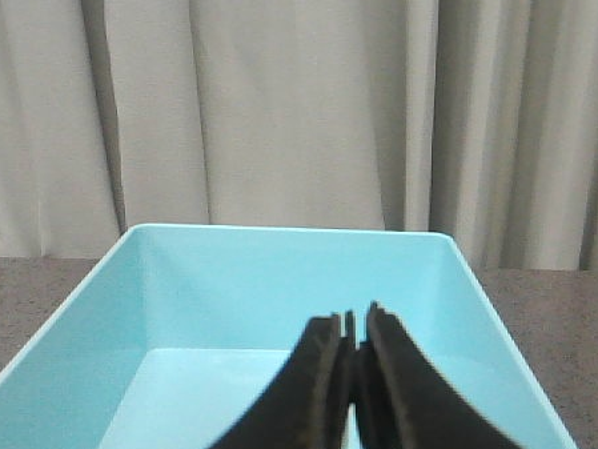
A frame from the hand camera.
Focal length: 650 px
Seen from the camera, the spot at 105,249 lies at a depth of 71.0cm.
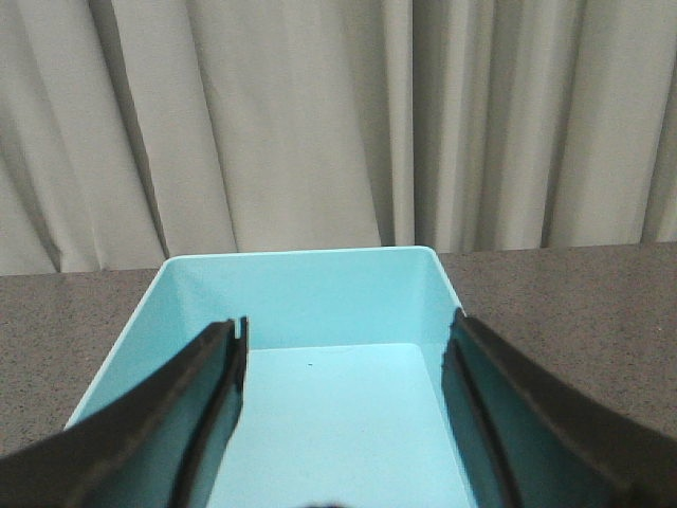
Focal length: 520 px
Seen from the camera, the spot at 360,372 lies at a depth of 46.5cm.
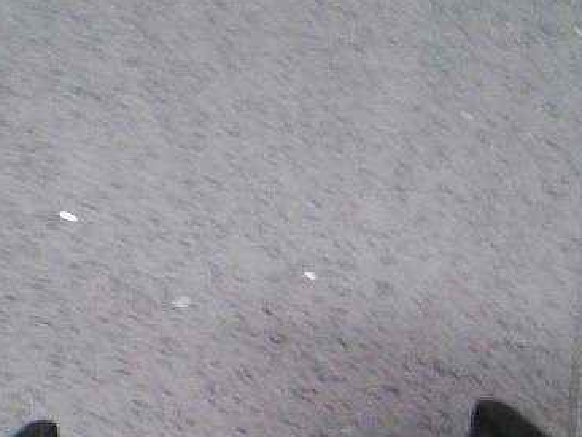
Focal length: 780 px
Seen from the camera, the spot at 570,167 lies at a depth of 33.4cm.
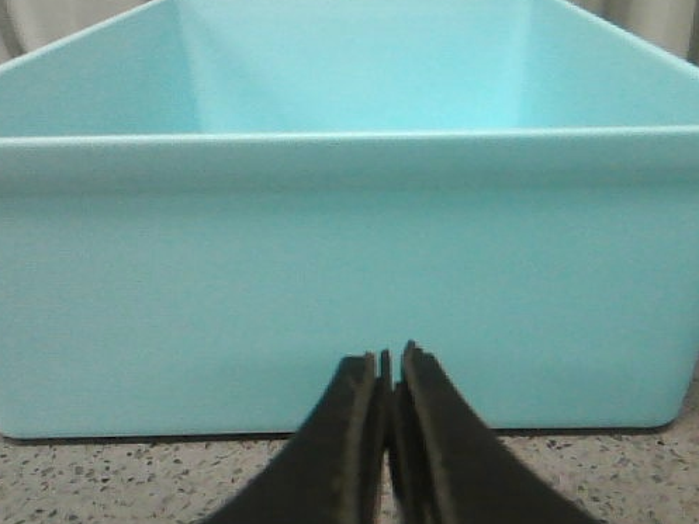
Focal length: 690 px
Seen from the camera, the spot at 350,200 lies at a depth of 17.6cm.
